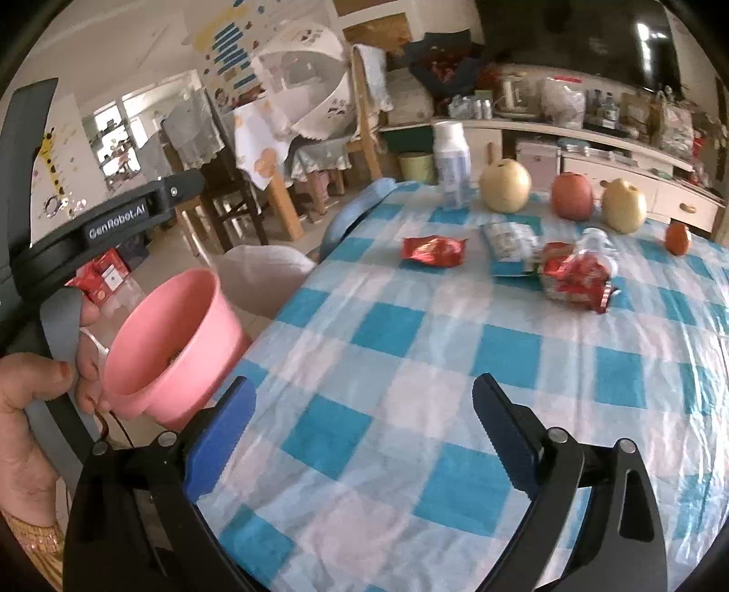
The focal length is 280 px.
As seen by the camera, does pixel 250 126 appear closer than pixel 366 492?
No

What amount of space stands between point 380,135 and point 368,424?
1565 mm

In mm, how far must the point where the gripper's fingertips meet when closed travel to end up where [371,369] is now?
104

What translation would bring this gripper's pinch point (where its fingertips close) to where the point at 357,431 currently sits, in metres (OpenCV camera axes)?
(-0.008, 0.059, 0.063)

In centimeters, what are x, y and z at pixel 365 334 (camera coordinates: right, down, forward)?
(-0.2, 3.0, 26.2)

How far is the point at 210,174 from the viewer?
4.046 feet

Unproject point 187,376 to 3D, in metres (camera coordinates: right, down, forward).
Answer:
(-0.176, 0.073, 0.228)

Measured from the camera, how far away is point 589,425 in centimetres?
14.2

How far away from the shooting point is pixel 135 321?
1.027 ft

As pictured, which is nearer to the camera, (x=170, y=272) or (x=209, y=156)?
(x=209, y=156)

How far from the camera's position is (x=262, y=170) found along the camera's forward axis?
1164mm

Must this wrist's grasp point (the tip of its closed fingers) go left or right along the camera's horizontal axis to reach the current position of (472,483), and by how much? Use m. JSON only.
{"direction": "right", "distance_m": 0.067}

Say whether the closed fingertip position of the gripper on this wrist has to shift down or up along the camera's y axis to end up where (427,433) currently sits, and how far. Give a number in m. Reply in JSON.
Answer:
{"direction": "down", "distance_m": 0.057}

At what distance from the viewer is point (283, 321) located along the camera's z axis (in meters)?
0.30

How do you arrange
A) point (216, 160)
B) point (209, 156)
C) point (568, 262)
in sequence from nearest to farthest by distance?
point (568, 262) < point (209, 156) < point (216, 160)

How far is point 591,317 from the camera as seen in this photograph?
0.21 metres

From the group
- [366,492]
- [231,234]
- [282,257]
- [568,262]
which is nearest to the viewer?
[366,492]

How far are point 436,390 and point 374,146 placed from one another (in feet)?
4.61

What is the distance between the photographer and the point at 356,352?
9.74 inches

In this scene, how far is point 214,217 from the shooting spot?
4.675ft

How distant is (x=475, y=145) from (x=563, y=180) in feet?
3.38

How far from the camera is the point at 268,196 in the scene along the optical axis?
1.30 meters

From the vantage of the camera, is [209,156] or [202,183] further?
[209,156]

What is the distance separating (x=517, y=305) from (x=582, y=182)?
24.3 cm

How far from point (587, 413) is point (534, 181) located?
4.219 feet

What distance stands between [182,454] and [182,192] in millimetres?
137

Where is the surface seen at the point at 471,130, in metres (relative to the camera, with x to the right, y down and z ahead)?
(0.494, -0.804, 1.079)
